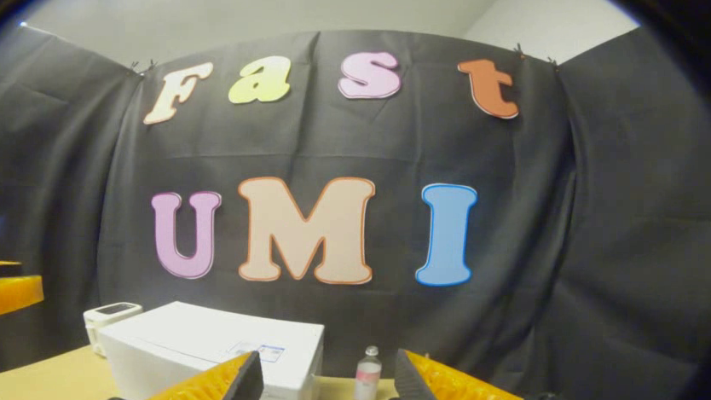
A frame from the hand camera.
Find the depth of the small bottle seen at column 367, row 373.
I'd estimate 60.3 centimeters.
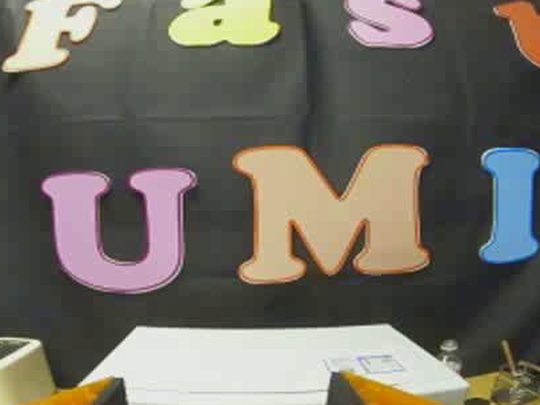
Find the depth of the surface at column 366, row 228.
I'd estimate 79.3 centimeters.
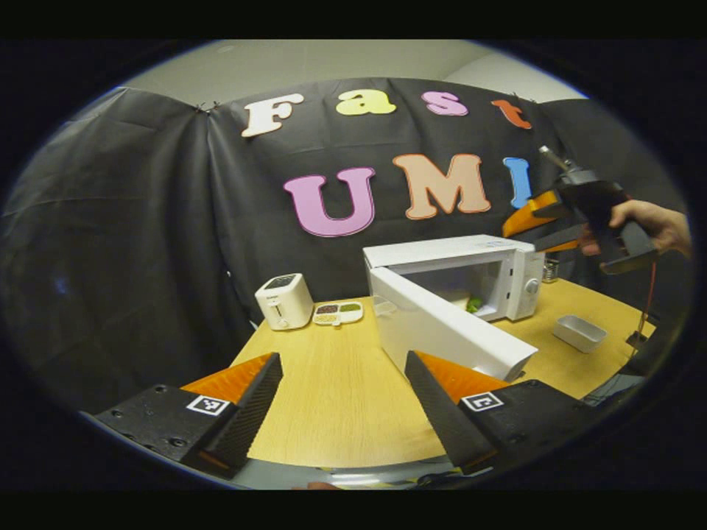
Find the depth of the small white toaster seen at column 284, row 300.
I'd estimate 66.5 centimeters.
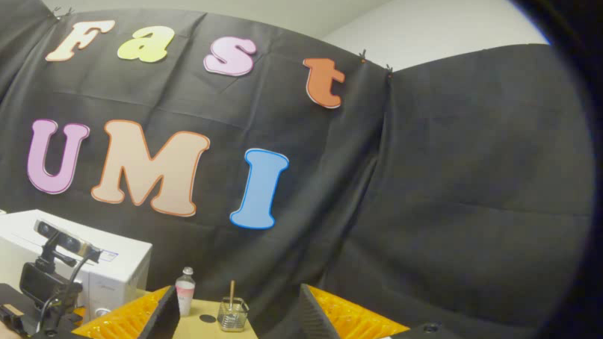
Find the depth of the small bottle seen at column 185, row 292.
I'd estimate 62.5 centimeters.
